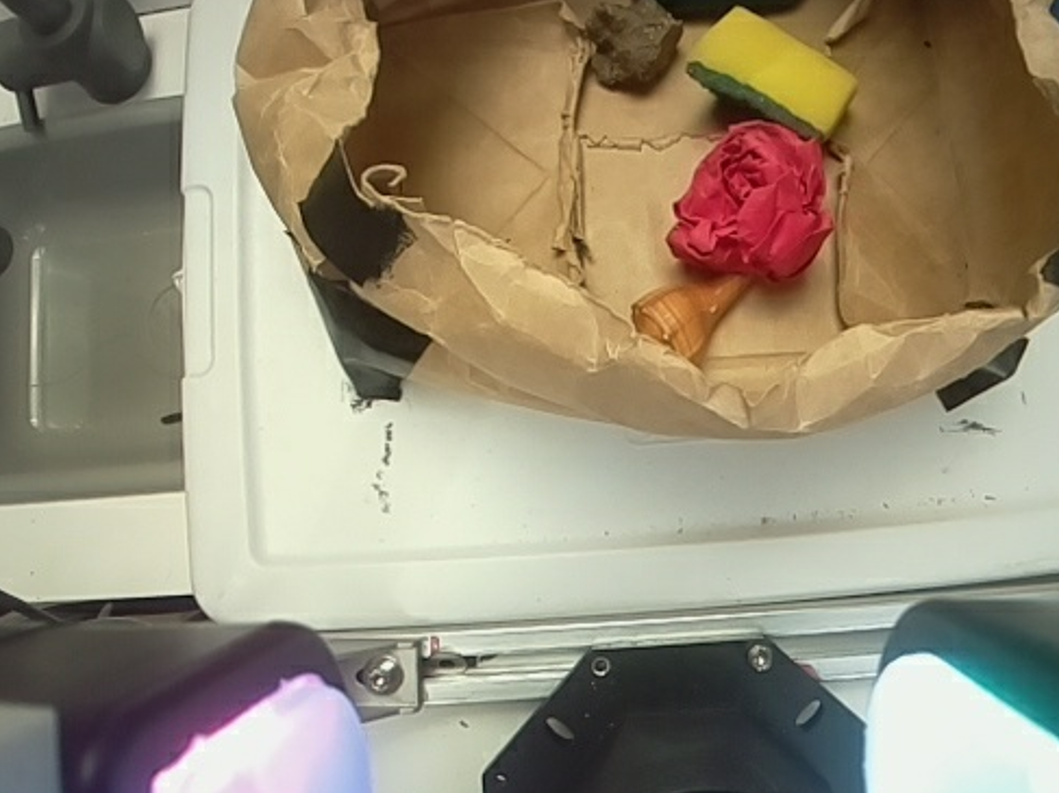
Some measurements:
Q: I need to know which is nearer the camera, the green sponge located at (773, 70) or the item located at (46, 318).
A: the green sponge
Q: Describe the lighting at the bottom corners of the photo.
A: Very bright and overexposed, with purple and teal tints
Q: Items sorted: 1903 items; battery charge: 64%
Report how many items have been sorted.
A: 1903 items have been sorted.
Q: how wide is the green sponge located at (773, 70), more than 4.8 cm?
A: no
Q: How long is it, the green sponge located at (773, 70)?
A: 6.0 cm
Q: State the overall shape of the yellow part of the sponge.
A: A rectangular block
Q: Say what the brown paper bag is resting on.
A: The brown paper bag is resting on a white plastic surface.
